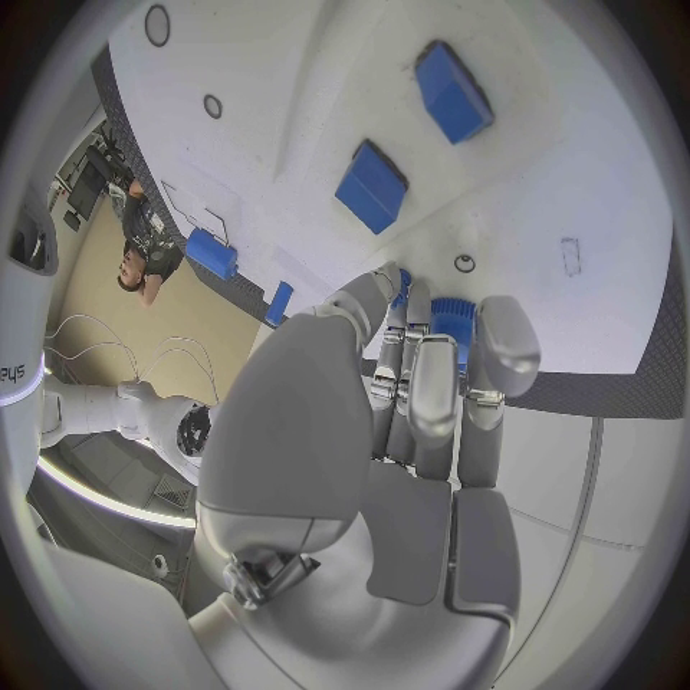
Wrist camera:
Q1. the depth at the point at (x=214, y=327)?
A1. 143.5 centimeters

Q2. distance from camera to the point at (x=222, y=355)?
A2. 149.3 centimeters

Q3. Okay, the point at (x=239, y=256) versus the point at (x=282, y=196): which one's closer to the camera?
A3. the point at (x=282, y=196)

